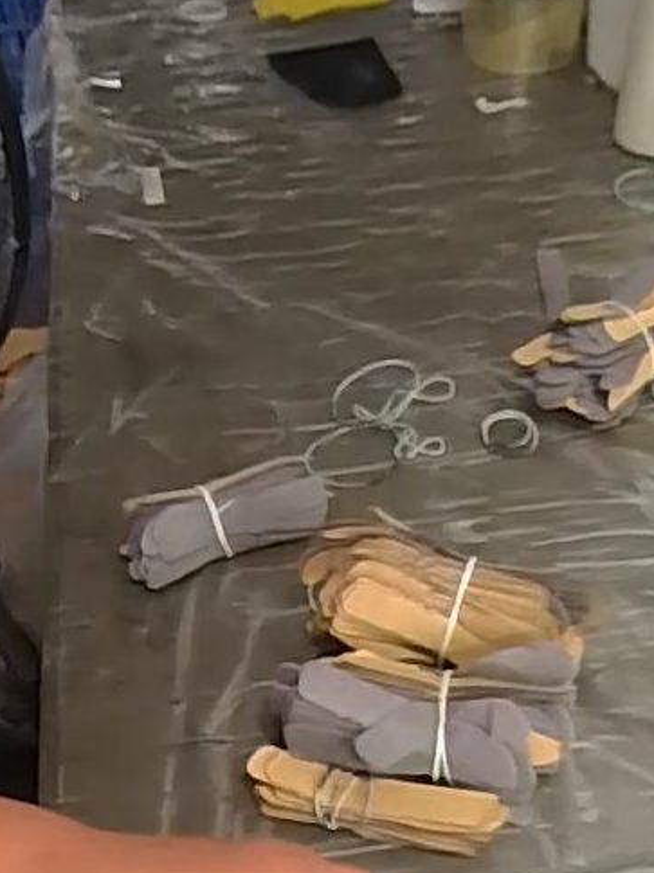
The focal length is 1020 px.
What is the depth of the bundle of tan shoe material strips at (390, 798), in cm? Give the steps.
Edge pixels: (245, 770), (506, 826)
Real size ≈ 10.5 cm
Apparent size = √((506 − 245)² + (826 − 770)²) = 267 px
Depth = focal length × real size ÷ apparent size = 1020 × 10.5 ÷ 267 = 40.1 cm
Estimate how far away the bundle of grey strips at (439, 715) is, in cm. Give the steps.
Edge pixels: (277, 735), (570, 723)
Real size ≈ 11.7 cm
Apparent size = √((570 − 277)² + (735 − 723)²) = 293 px
Depth = focal length × real size ÷ apparent size = 1020 × 11.7 ÷ 293 = 40.7 cm
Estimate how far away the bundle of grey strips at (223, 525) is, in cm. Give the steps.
Edge pixels: (120, 553), (326, 486)
Real size ≈ 10.6 cm
Apparent size = √((326 − 120)² + (553 − 486)²) = 217 px
Depth = focal length × real size ÷ apparent size = 1020 × 10.6 ÷ 217 = 49.8 cm
